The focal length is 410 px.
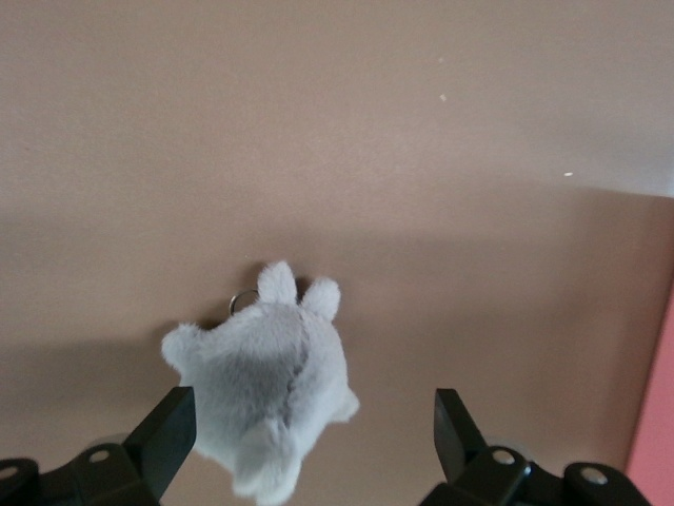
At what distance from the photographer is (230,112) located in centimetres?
22.8

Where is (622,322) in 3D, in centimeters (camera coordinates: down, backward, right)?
(5.9, -36.8, 25.7)

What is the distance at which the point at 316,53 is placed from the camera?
24.1 centimetres

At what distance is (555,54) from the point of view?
0.303 meters

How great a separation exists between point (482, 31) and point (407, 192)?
0.407 feet

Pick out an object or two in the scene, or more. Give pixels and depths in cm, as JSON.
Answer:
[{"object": "small white plush toy", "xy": [269, 385], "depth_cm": 19.7}]

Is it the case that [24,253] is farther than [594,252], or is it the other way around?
[594,252]

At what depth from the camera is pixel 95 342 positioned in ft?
0.719

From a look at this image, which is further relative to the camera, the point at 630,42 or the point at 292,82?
the point at 630,42

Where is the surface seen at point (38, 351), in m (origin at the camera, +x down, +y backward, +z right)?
(0.049, -0.210, -0.157)

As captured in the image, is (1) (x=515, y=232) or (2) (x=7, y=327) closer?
(2) (x=7, y=327)

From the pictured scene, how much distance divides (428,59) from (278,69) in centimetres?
10.1

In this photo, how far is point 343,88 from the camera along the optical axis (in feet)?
0.817

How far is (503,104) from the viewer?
0.958ft

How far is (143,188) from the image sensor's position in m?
0.217

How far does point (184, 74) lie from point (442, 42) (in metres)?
0.166

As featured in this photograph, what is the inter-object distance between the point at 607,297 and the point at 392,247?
22.0cm

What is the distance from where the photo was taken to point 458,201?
28.9cm
